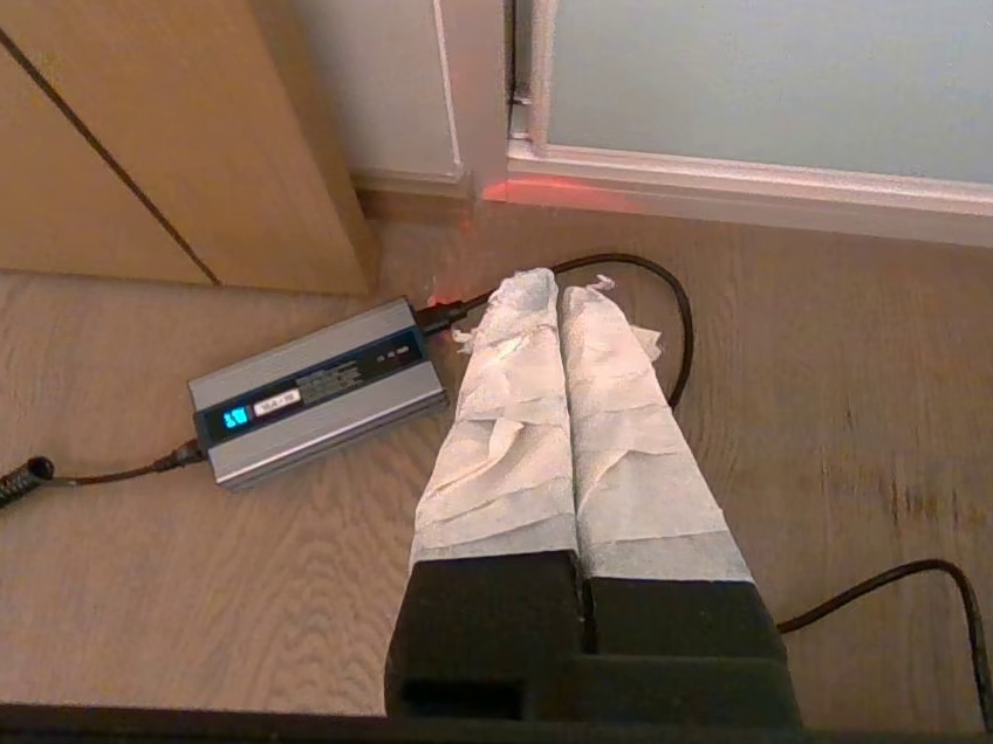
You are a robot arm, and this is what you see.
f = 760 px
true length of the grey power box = 22.2 cm
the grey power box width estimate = 10.9 cm
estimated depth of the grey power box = 70.3 cm
